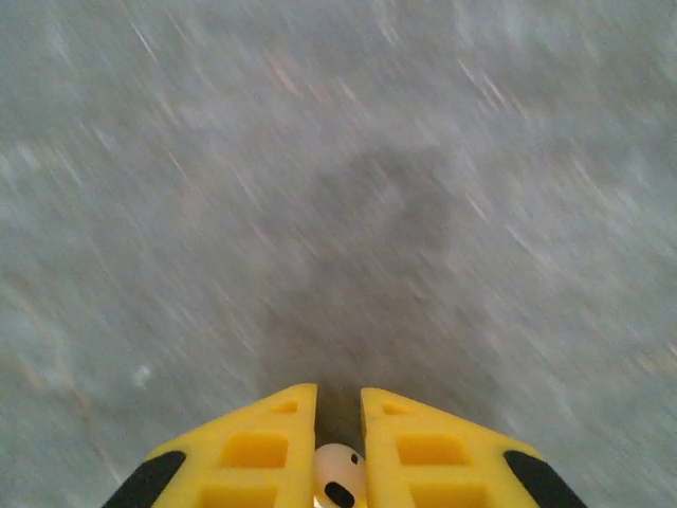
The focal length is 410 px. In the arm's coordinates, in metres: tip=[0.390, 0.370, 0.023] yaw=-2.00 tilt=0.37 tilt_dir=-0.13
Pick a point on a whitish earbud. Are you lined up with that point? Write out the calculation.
Whitish earbud: at (339, 478)
Where the gripper would land: (345, 403)
Error right in the picture ~ 0.001 m
Error up in the picture ~ -0.009 m
Picture right, in the arm's axes = (cos(yaw), sin(yaw)) = (cos(-2.00), sin(-2.00)) = (-0.416, -0.909)
Picture up, in the arm's axes = (-sin(yaw), cos(yaw)) = (0.909, -0.416)
Move = error right * picture right + error up * picture up = 0.001 * (-0.416, -0.909) + (-0.009) * (0.909, -0.416) = (-0.009, 0.003) m
Goal = tip + move = (0.390, 0.370) + (-0.009, 0.003) = (0.381, 0.373) m
Distance to move = sqrt((-0.009)**2 + 0.003**2) = 0.009 m
Lined up (within 0.02 m)? 0.009 < 0.02, so yes
